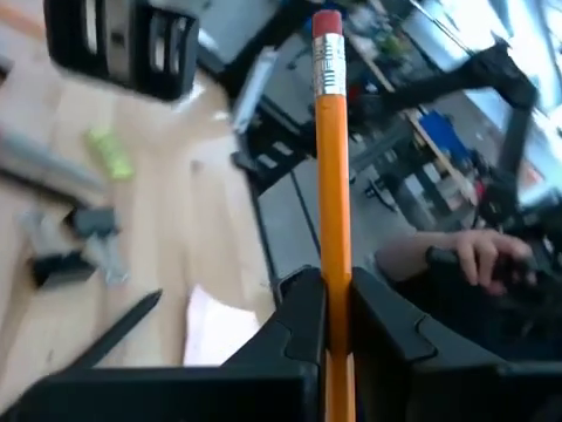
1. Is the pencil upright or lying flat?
Upright, held in the gripper
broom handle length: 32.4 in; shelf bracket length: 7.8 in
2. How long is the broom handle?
The broom handle is 32.4 in long.
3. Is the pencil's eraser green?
No, it's red.
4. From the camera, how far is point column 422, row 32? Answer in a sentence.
It's roughly 187 inches from the lens.
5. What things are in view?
Pencil, black gripper, wooden table, binder clips, a person's hand, black robot arm parts
